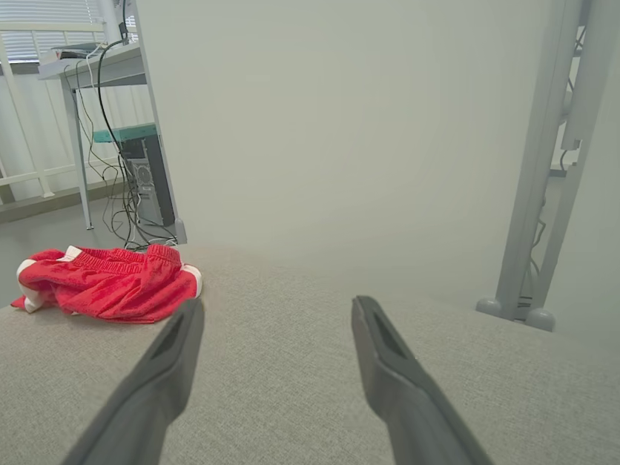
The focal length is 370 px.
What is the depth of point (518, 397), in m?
0.256
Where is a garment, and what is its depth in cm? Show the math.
Position in the image: (110, 283)
Endpoints: (18, 284), (202, 284)
Size in the image = 202 - 18 = 184 px
Actual size ~ 20.0 cm
Distance from the camera = focal length * actual size / size in the image = 370 * 20.0 / 184 = 40.2 cm
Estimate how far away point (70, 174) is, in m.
2.123
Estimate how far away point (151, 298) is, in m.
0.392
